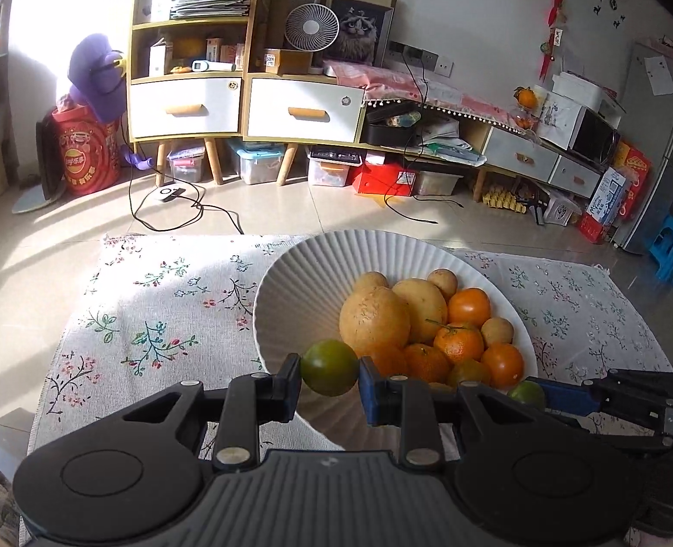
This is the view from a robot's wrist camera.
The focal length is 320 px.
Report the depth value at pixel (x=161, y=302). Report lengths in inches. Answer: 8.7
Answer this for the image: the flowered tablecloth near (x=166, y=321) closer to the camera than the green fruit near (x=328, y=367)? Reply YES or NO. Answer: NO
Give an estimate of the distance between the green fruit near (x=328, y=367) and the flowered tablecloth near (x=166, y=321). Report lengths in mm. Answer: 142
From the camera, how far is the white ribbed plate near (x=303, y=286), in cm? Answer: 23.0
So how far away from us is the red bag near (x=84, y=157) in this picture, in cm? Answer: 81.5
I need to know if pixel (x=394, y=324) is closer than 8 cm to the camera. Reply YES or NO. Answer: NO
